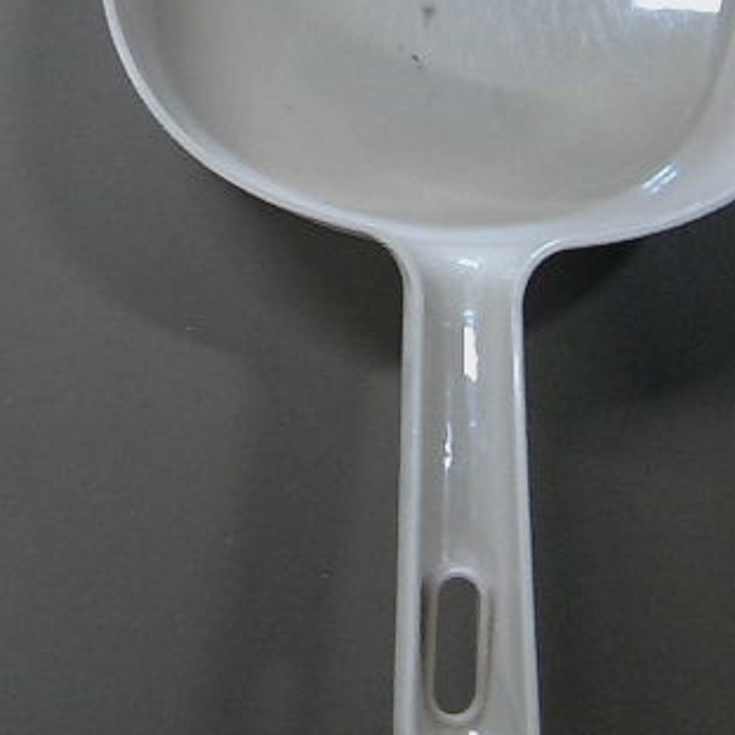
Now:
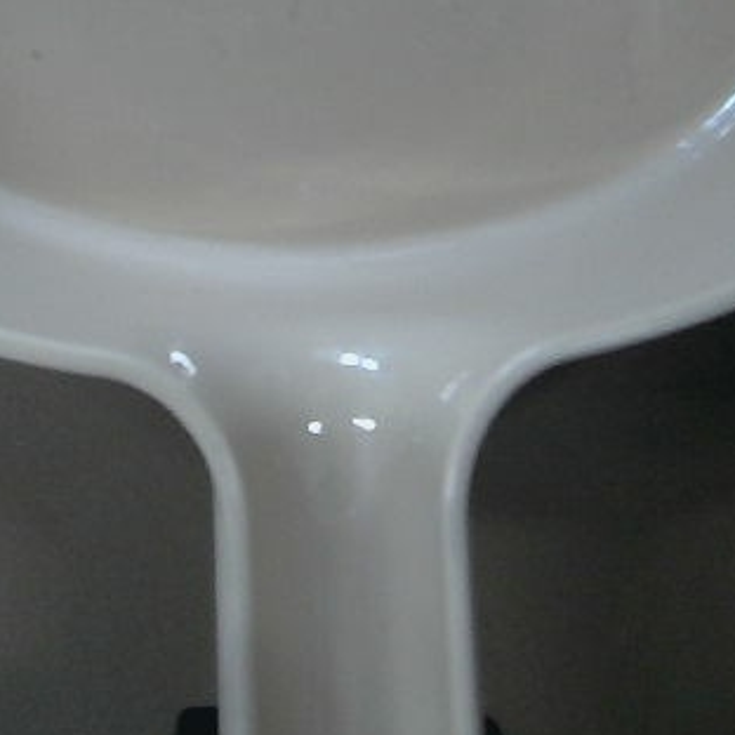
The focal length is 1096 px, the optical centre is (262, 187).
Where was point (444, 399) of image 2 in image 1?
[459, 274]
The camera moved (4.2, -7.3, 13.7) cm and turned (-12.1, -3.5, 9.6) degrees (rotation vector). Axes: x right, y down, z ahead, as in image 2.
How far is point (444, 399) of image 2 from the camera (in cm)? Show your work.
Match in image 1: (459, 274)
Lens distortion: small
With the camera's turn undone = (459, 274) rotated by (12.1, 3.5, -9.6) degrees = (523, 1)
Parallax in y = 1 − 399 = -398 px
Pixels from centre = 1 − 187 = -186 px
Depth = (focal length × move down − pixels from centre × move ahead) ÷ parallax = (1096 × (-7.3) − (-186) × 13.7) ÷ (-398) = (-8000.8 − (-2548.2)) ÷ (-398) = -5452.6 ÷ (-398) = 13.7 cm
